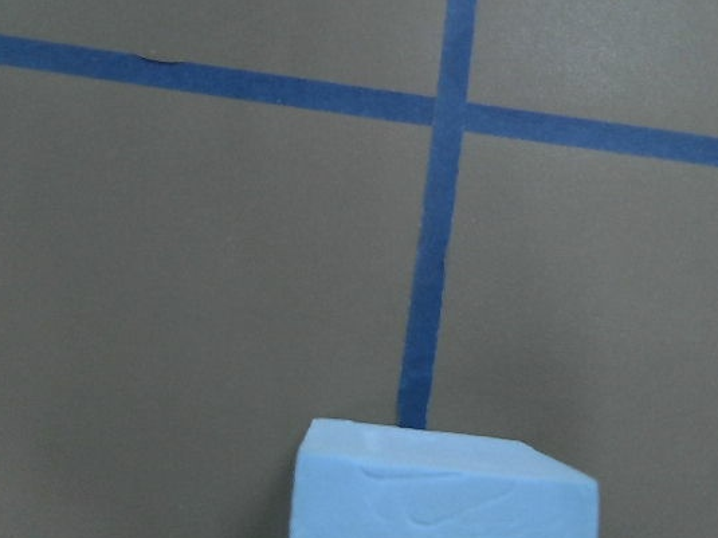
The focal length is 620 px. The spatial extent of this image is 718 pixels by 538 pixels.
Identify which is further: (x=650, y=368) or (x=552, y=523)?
(x=650, y=368)

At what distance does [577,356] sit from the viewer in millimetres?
187

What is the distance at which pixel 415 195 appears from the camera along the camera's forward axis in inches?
7.61

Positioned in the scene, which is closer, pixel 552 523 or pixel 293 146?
pixel 552 523

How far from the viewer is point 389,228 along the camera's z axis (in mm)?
192

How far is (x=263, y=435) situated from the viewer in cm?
18.4

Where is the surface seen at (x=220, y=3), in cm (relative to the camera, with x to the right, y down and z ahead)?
(-4.5, -8.7, 20.1)

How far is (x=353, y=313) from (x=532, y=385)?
0.190ft

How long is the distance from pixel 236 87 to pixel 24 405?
0.12 metres

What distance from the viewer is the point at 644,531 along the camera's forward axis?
0.593 ft

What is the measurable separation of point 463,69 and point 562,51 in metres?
0.03

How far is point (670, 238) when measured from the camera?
19.2 centimetres

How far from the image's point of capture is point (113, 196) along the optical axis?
0.19 metres

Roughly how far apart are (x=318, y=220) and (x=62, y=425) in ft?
0.32

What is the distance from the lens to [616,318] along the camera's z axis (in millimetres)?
189

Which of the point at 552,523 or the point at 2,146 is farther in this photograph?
the point at 2,146

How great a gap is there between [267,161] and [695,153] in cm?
13.7

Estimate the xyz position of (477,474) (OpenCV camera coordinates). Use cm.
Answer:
(2.4, 4.1, 12.4)

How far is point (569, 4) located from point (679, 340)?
0.374ft

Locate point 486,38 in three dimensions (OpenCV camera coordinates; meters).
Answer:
(0.042, -0.076, 0.200)

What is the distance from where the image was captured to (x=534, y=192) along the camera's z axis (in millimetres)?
194
